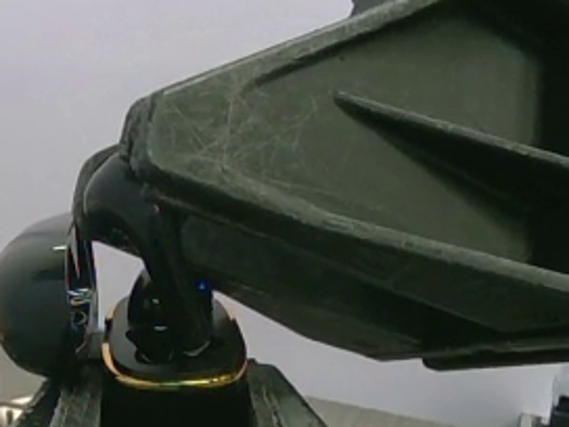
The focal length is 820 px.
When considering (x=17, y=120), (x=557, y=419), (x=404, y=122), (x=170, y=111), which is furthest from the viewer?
(x=17, y=120)

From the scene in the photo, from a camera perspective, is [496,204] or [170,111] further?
[496,204]

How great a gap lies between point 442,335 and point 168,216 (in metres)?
0.06

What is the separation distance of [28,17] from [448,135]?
888 millimetres

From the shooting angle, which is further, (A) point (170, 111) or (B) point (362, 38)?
(B) point (362, 38)

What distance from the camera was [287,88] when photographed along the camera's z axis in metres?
0.12

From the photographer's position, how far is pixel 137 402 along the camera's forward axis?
0.408ft

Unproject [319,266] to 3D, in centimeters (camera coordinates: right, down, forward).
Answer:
(0.6, 0.9, 14.1)

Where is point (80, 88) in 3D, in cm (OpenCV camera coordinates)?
(-23.2, -14.1, 92.7)

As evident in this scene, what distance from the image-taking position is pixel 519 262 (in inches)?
5.09

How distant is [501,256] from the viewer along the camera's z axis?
5.54 inches

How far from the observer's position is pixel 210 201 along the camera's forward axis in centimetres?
11.4

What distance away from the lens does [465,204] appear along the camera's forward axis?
0.14m

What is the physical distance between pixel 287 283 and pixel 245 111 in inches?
1.38

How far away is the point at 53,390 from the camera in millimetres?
120

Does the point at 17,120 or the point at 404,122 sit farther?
the point at 17,120

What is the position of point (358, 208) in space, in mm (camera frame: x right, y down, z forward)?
(11, -1, 126)

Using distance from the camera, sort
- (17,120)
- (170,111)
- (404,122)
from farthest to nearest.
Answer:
(17,120) → (404,122) → (170,111)

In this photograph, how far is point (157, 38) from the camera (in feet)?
2.92

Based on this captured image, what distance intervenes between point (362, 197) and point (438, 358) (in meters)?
0.06

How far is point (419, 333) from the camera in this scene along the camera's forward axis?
0.16 metres

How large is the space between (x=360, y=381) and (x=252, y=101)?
778mm

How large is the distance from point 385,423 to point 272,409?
0.72 m
